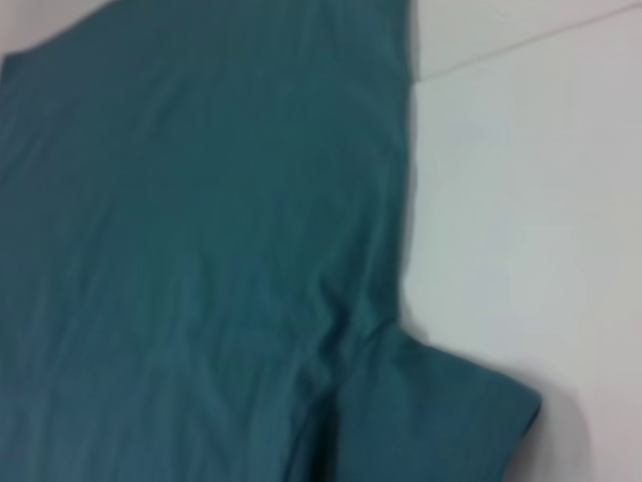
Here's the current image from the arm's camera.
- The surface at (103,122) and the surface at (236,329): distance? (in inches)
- Somewhere around 12.3 in.
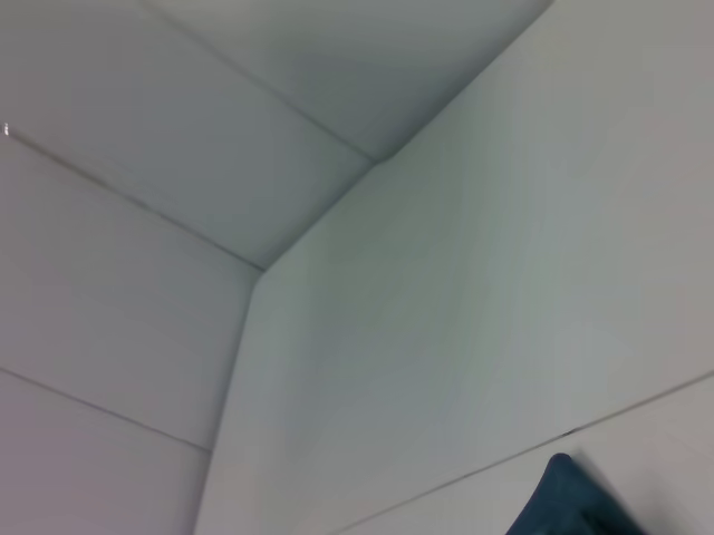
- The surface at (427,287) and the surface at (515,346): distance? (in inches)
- Somewhere around 7.7 in.
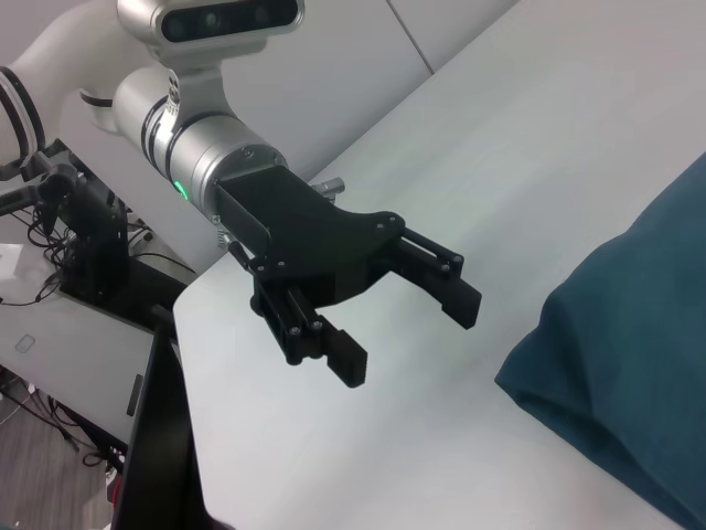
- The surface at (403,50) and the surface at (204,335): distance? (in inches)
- Somewhere around 16.9 in.
